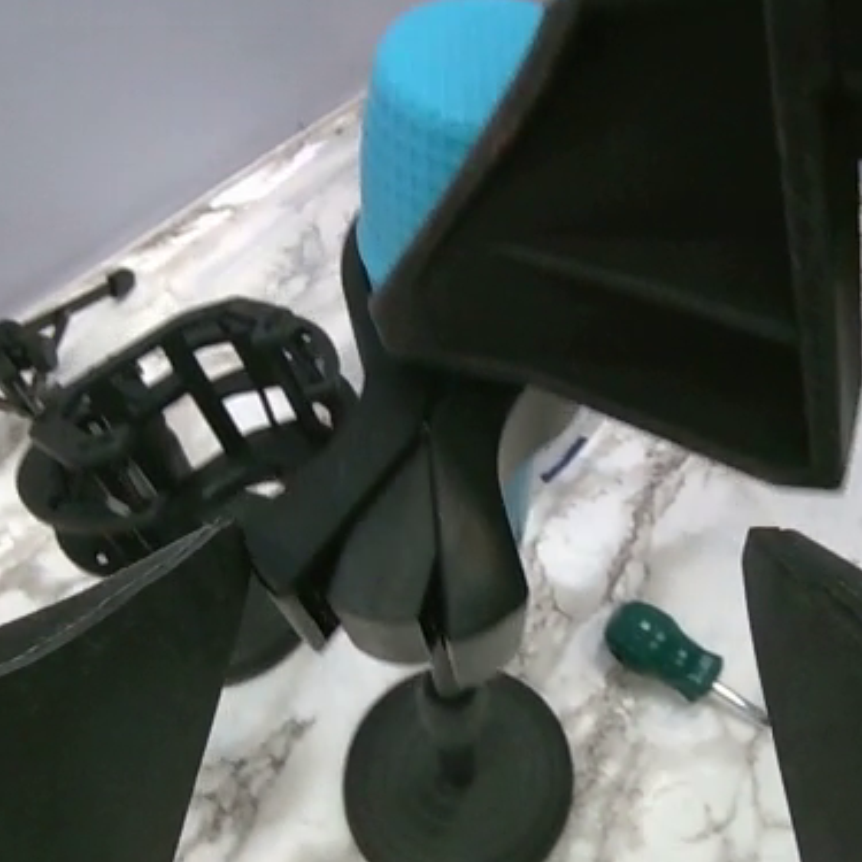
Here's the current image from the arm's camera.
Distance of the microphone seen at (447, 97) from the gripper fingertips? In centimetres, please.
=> The microphone seen at (447, 97) is 7.1 centimetres away.
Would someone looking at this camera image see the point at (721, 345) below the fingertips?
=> No.
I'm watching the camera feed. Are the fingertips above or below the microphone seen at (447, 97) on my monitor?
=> The fingertips appear below the microphone seen at (447, 97) in the image.
